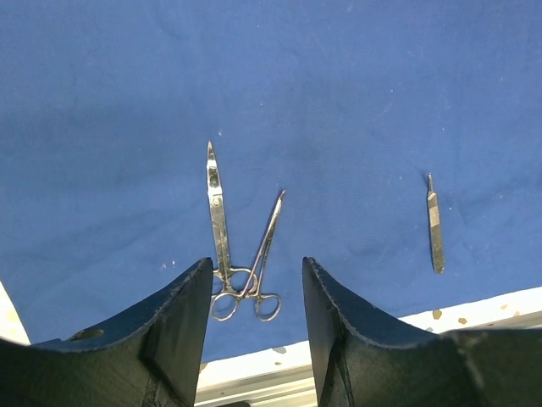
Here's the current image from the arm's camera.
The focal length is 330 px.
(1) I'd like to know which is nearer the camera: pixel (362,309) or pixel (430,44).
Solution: Pixel (362,309).
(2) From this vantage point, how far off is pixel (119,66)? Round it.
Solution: 9 inches.
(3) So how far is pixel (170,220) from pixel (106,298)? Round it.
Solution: 4 inches.
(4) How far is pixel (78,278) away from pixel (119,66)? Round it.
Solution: 7 inches.
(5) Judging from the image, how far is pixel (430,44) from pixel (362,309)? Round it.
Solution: 9 inches.
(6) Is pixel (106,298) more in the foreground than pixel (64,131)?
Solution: No.
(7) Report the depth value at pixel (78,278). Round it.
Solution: 10 inches.
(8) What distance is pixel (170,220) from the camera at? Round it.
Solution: 10 inches.
